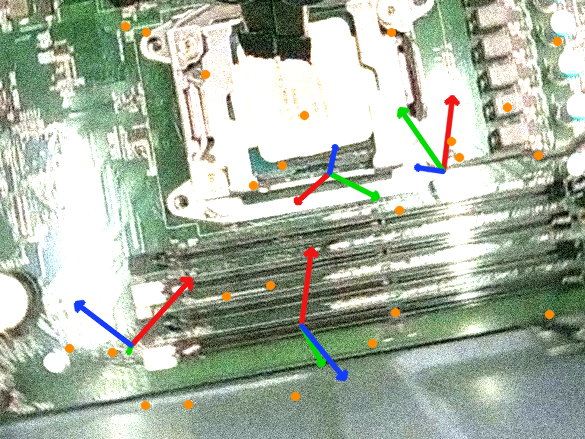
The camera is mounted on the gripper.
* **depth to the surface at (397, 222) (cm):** 20.2
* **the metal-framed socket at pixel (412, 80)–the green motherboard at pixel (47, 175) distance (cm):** 13.1
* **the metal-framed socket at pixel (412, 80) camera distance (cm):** 20.0
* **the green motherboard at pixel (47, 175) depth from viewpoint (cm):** 20.7
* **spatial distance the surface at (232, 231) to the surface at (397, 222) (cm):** 5.8
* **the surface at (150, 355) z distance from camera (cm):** 18.3
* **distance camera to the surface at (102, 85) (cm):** 20.9
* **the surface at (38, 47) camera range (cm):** 21.1
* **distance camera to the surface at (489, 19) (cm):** 20.1
